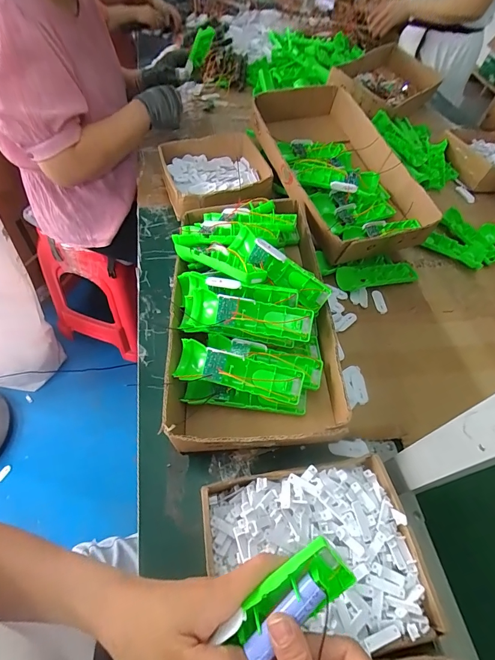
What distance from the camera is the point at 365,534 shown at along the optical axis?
0.36 meters

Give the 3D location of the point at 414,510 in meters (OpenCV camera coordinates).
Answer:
(0.209, 0.225, 0.435)

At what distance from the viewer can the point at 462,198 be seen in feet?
2.75

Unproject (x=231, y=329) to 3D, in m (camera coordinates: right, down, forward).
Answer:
(-0.022, 0.000, 0.481)

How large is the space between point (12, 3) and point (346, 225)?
2.005ft

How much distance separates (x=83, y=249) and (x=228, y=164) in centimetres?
46.6

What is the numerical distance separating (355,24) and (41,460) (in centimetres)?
176.9

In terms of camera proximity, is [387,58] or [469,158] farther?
[387,58]

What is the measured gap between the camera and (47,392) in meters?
1.24

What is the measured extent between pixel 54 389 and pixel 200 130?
3.253 feet

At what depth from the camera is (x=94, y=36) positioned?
677 mm

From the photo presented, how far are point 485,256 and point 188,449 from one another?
67.8 centimetres

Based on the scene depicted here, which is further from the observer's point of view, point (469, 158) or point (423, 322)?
point (469, 158)

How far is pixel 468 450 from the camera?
297mm

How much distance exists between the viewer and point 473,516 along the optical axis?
691 millimetres

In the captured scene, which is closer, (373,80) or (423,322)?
(423,322)

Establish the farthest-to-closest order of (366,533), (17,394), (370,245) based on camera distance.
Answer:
(17,394)
(370,245)
(366,533)

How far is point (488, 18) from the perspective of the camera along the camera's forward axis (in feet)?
3.77

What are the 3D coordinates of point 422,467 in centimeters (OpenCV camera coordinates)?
(18.1, 14.3, 36.0)

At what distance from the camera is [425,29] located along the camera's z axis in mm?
1196

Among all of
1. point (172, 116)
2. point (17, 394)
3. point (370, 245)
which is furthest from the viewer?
point (17, 394)

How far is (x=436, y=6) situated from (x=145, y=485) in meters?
1.55

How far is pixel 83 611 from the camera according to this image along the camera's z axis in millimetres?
250
